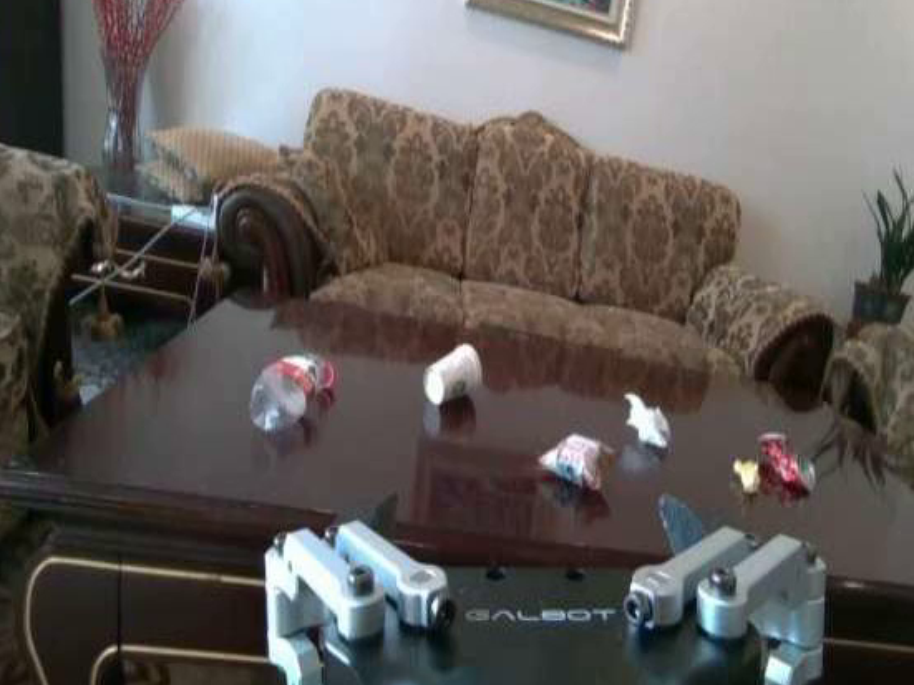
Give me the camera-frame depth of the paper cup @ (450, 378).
Around 101 cm.
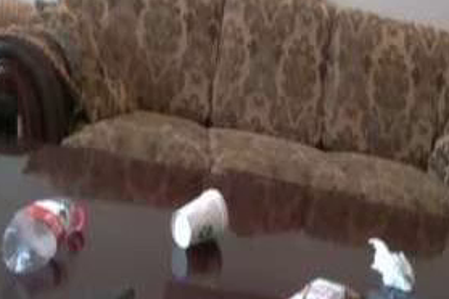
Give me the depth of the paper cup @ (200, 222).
Around 101 cm.
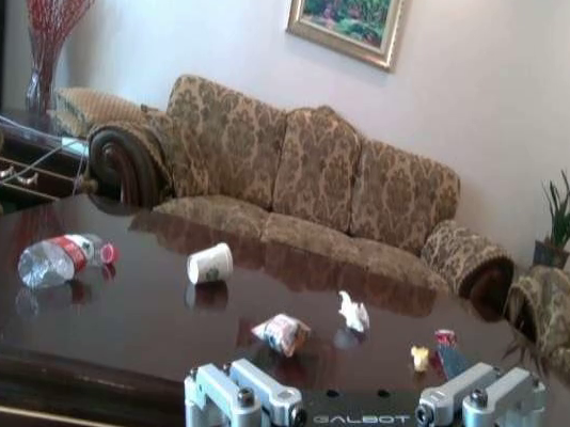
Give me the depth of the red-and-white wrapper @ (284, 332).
Around 71 cm.
